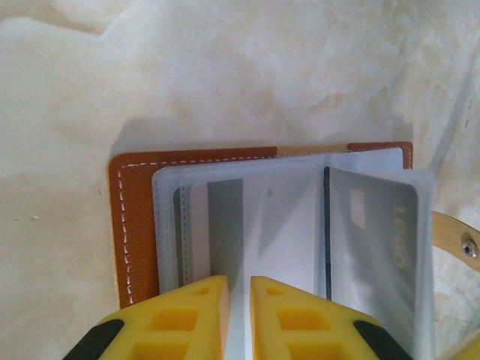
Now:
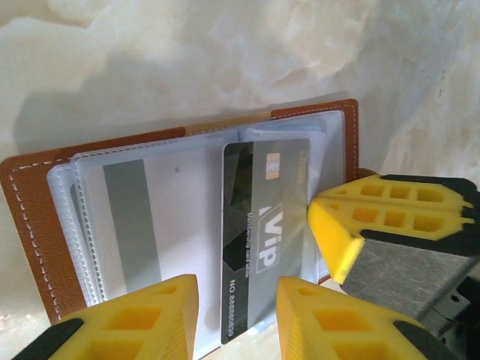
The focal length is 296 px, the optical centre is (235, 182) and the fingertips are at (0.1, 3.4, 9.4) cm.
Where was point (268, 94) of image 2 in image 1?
[302, 119]
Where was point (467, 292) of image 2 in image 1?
out of view
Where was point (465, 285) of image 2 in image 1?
out of view
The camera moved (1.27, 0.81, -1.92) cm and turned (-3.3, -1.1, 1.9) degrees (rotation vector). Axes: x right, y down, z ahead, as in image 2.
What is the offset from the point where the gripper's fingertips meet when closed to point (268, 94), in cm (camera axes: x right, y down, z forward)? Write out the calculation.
Match in image 1: (302, 119)
Lens distortion: small
Corrected for the turn = (302, 119) rotated by (3.3, 1.1, -1.9) degrees = (307, 98)
Shift in x = 307 - 268 = 39 px
Pixels from centre = 307 - 235 = 72 px
Depth = (focal length * move right - pixels from centre * move ahead) / shift = (296 * 1.27 - 72 * (-1.92)) / 39 = (375.92 - (-138.24)) / 39 = 514.16 / 39 = 13.2 cm
Right of the camera = (x - centre x) * depth / focal length = (268 - 235) * 13.2 / 296 = 1.5 cm
Down from the camera = (y - centre y) * depth / focal length = (94 - 182) * 13.2 / 296 = -3.9 cm
From the fingertips = (right, down, depth) - fingertips = (1.5, -3.9, 13.2) - (0.1, 3.4, 9.4) = (1.4, -7.3, 3.8) cm
If I closed now, would that point be between the fingertips? no
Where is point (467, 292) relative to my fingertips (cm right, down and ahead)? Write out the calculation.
Match in image 1: out of view, so can't triangulate
Estimated depth ≈ 11.4 cm
Right of the camera ≈ 9.1 cm
Down from the camera ≈ 4.3 cm
From the fingertips = (right, down, depth) - fingertips = (9.1, 4.3, 11.4) - (0.1, 3.4, 9.4) = (9.0, 0.9, 2.0) cm
If I closed now, would that point be between the fingertips? no
